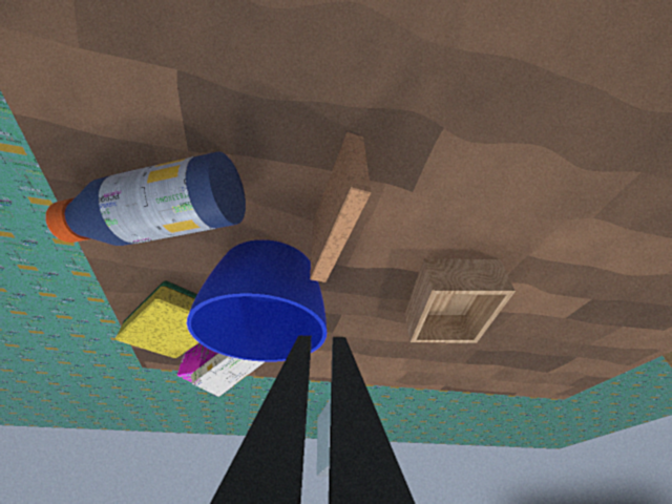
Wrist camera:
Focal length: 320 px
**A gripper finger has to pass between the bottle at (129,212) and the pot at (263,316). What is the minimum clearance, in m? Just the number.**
0.04

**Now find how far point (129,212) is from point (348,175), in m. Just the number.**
0.14

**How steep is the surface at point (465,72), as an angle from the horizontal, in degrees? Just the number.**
0

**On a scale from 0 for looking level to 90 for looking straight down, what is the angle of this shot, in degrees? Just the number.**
42

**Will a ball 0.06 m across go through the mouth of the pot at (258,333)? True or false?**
true

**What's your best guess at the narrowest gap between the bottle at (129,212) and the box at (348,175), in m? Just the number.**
0.05

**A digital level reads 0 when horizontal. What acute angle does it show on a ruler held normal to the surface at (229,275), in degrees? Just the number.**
8

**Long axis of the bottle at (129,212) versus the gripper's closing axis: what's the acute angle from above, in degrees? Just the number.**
16

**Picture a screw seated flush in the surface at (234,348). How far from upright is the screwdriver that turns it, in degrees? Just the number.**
86

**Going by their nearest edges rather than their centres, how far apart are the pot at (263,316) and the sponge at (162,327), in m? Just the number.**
0.03

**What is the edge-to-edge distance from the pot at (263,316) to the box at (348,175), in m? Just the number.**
0.02

